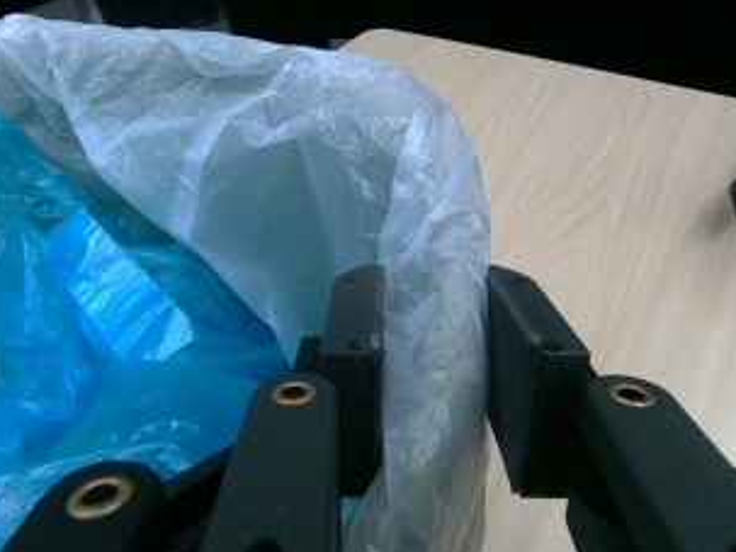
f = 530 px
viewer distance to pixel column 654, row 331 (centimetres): 32.2
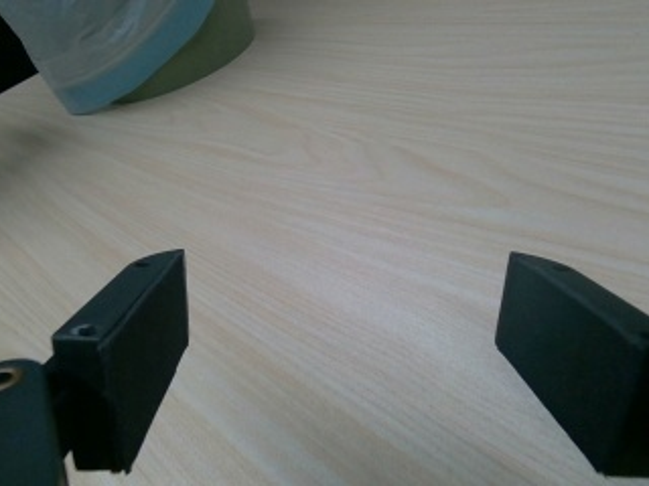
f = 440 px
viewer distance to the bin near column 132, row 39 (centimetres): 32.3
